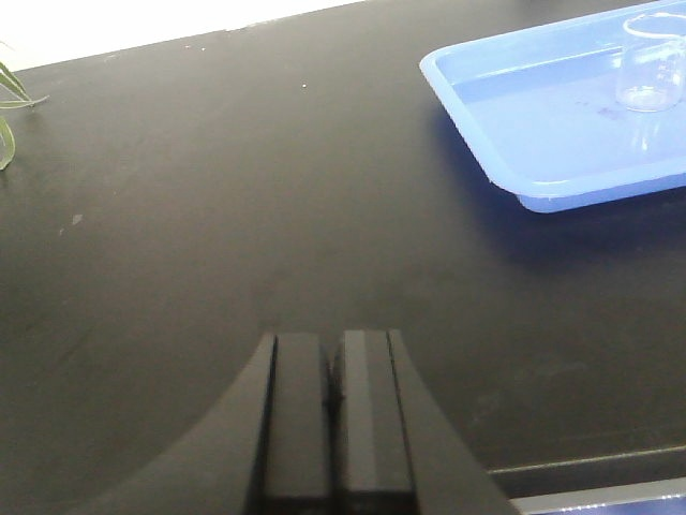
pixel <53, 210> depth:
0.449 m
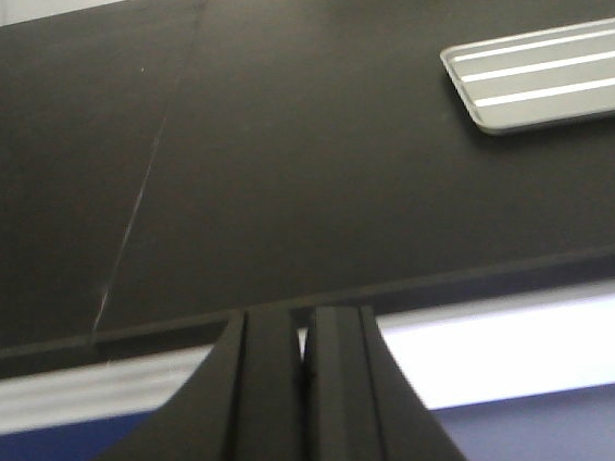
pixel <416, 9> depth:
0.598 m
